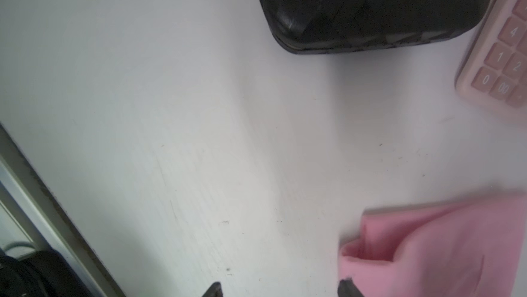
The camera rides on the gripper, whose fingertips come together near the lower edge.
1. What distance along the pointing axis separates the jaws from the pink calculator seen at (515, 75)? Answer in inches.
5.1
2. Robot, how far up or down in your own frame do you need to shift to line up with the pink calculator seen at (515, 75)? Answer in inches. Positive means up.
+3.2
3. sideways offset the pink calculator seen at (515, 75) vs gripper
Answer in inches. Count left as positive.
-7.9
